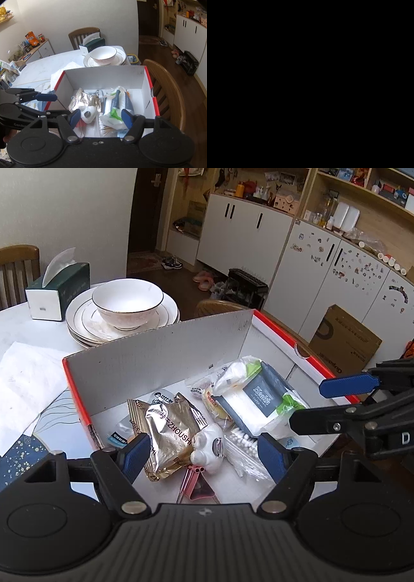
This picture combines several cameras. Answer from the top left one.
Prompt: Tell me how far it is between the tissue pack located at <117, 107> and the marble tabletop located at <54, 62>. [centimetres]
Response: About 60.5 centimetres.

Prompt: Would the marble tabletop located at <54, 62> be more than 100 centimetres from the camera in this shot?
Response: no

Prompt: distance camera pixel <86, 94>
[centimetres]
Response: I'd say 29.3 centimetres.

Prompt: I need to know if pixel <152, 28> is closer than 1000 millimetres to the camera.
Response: no

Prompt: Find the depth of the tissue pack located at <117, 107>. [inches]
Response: Around 7.7 inches.

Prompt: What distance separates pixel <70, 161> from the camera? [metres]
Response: That's 0.037 metres.

